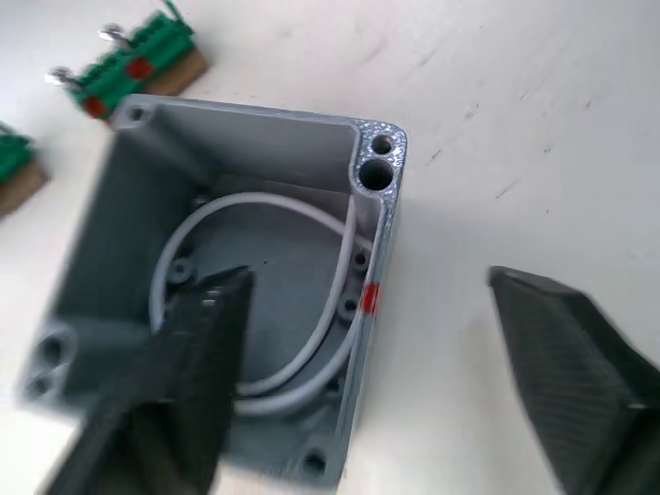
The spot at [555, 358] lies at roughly 2.9 inches from the camera.
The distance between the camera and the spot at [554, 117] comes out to 5.1 inches.
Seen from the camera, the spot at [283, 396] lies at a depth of 4.2 inches.
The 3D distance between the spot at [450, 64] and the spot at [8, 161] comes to 6.3 inches.
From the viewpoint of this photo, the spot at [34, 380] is 3.4 inches away.
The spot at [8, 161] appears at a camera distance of 5.6 inches.
